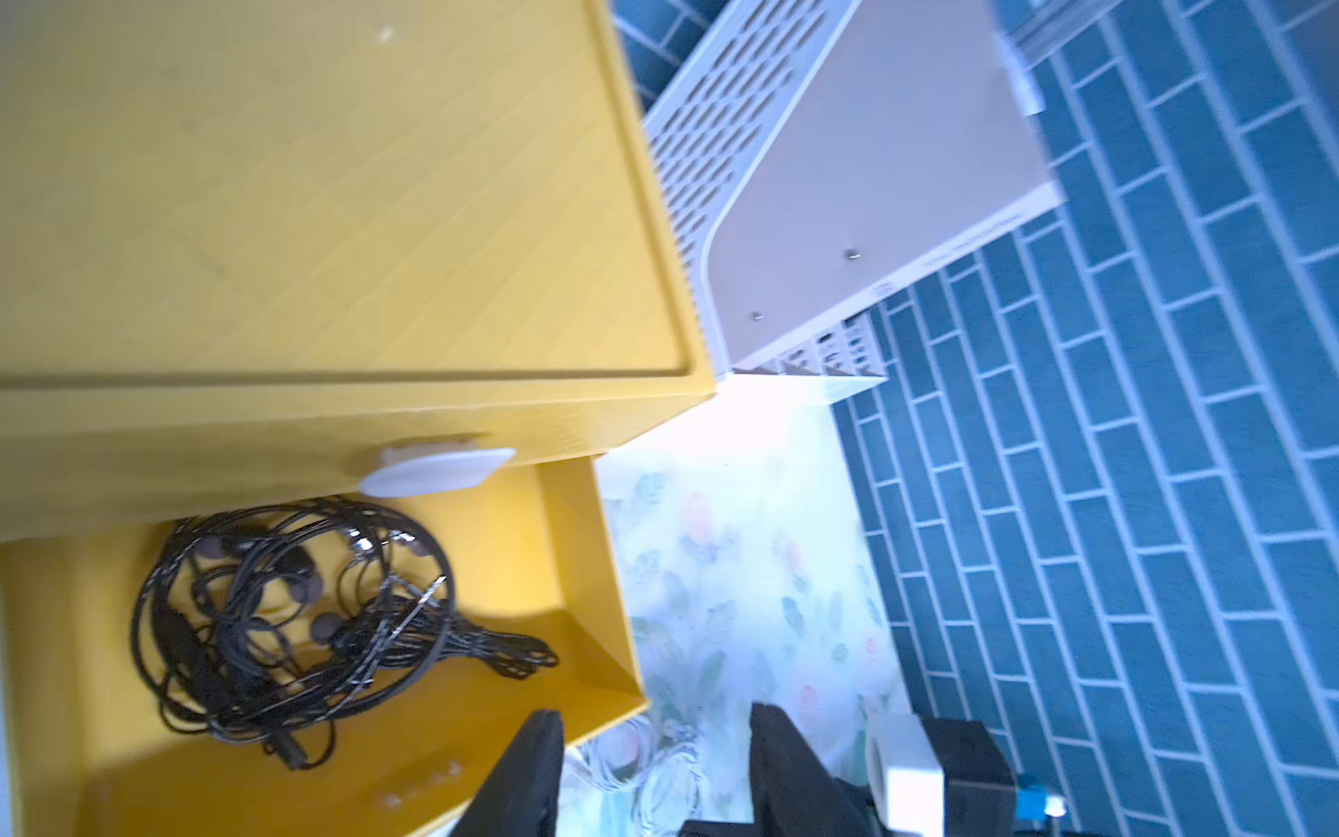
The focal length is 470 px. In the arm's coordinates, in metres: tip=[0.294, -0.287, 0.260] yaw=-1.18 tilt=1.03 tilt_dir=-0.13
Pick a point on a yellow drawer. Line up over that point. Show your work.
Yellow drawer: at (109, 777)
Where the gripper would land: (429, 678)
Error right in the picture ≈ -0.093 m
Error up in the picture ≈ -0.026 m
Picture right, in the arm's axes = (cos(yaw), sin(yaw)) = (cos(-1.18), sin(-1.18)) = (0.381, -0.925)
Picture up, in the arm's axes = (-sin(yaw), cos(yaw)) = (0.925, 0.381)
Move = error right × picture right + error up × picture up = -0.093 × (0.381, -0.925) + (-0.026) × (0.925, 0.381) = (-0.059, 0.076) m
New position = tip + move = (0.294, -0.287) + (-0.059, 0.076) = (0.235, -0.211) m
Distance to move = √((-0.059)² + 0.076²) = 0.096 m
Lined up before the move (within 0.02 m)? 0.096 ≥ 0.02, so no
